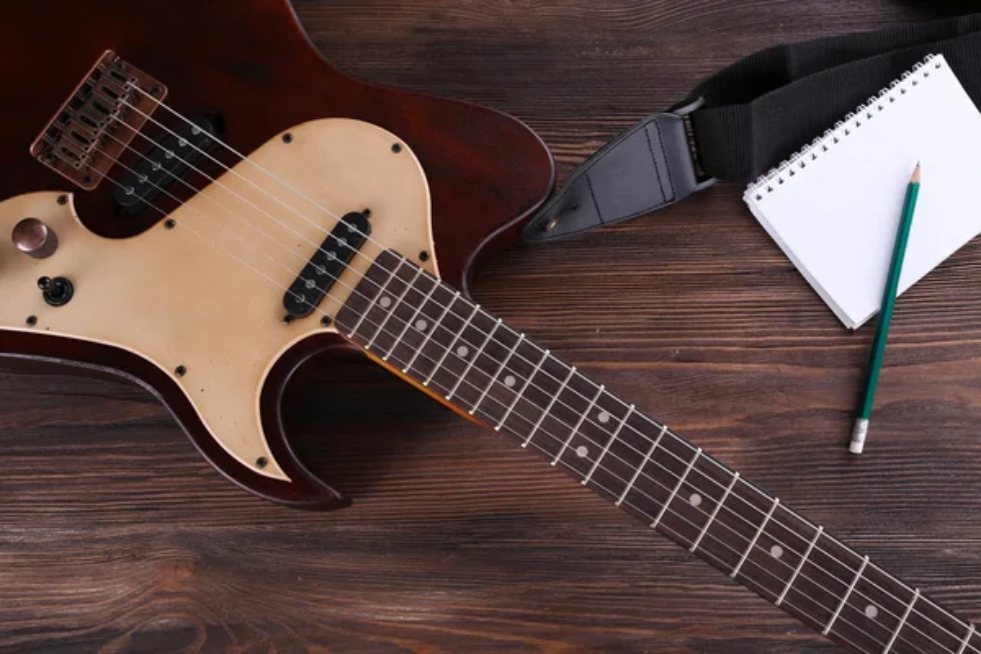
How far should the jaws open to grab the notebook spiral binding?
1.1 centimetres
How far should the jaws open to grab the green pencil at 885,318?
0.8 centimetres
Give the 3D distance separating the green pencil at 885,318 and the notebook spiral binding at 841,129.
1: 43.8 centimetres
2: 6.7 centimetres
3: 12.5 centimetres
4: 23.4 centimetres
3
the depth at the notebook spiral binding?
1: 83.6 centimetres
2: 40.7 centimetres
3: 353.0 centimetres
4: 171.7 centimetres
1
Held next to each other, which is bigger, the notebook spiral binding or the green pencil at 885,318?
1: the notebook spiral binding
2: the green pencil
2
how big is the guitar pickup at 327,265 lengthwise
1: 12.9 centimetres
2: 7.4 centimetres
2
